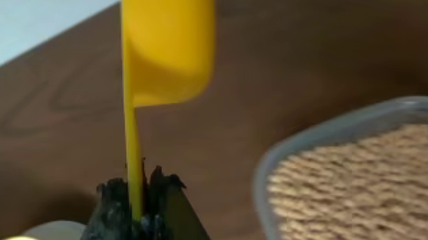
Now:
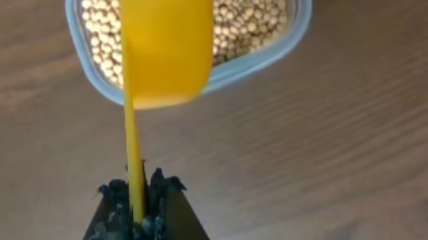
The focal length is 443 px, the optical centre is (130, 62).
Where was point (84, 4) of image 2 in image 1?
[272, 189]
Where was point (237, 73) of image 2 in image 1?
out of view
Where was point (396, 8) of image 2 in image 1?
out of view
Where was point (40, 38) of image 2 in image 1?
[218, 212]
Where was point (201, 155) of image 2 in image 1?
out of view
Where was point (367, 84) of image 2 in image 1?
out of view
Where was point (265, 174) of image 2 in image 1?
out of view
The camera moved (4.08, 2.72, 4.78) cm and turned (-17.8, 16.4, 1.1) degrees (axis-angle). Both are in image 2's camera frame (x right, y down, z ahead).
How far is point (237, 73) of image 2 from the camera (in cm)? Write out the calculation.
In image 1: out of view, so can't triangulate
Depth by eye ≈ 28.6 cm
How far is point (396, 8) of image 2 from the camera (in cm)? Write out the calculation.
In image 1: out of view, so can't triangulate
Depth by eye ≈ 33.7 cm
